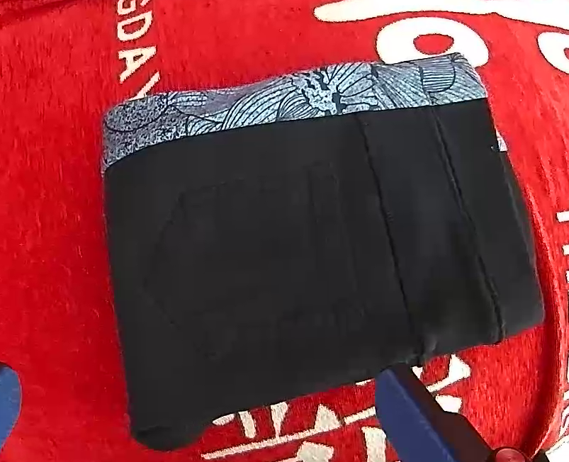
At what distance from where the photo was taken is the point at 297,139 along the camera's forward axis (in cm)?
25.9

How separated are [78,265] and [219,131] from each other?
0.158m

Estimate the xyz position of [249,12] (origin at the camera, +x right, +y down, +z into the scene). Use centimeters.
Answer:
(-2.4, -19.4, 35.5)

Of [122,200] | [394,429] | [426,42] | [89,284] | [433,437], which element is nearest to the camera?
[433,437]

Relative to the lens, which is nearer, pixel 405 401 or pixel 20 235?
pixel 405 401

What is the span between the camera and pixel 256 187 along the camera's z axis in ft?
0.824

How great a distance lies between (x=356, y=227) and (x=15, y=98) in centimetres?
31.4

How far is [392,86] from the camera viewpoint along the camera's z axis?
0.266 m

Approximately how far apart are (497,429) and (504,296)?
0.505 ft

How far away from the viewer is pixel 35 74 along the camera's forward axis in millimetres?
334

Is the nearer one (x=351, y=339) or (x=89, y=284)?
(x=351, y=339)

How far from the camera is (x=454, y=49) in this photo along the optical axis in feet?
1.192

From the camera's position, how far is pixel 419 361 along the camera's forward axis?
247 mm

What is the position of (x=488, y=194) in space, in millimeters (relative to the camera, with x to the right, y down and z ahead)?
(138, -24, 271)

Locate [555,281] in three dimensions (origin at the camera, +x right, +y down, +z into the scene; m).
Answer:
(0.238, 0.041, 0.324)

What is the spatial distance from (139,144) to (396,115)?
0.530 ft

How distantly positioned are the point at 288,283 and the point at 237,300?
1.21 inches

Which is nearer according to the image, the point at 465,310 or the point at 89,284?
the point at 465,310

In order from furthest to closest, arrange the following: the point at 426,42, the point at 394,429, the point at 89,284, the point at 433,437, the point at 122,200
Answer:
the point at 426,42 → the point at 89,284 → the point at 122,200 → the point at 394,429 → the point at 433,437

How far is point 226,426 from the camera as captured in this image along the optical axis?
0.294 metres

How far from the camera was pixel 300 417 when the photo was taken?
30.0cm

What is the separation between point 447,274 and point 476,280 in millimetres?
20

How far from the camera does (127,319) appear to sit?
23.3 cm
